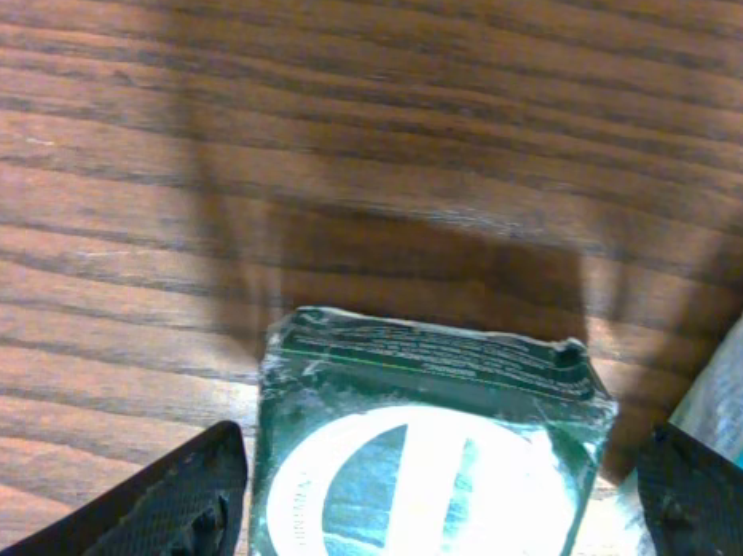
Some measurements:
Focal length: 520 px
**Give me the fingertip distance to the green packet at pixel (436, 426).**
Looks like 0.5 in.

